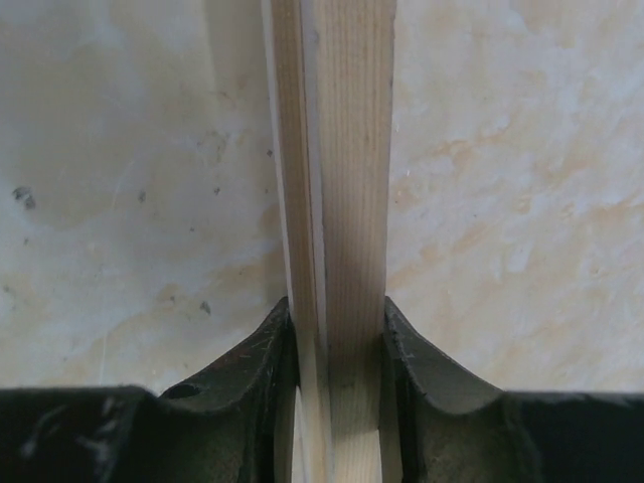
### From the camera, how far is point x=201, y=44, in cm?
Approximately 10.7 cm

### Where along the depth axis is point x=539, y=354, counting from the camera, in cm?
Approximately 23.0 cm

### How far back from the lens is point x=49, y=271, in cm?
Approximately 11.8 cm

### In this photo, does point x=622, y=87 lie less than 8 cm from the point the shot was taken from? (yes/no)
No

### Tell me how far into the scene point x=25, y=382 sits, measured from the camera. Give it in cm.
Approximately 13.0 cm

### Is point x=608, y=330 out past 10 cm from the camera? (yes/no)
Yes

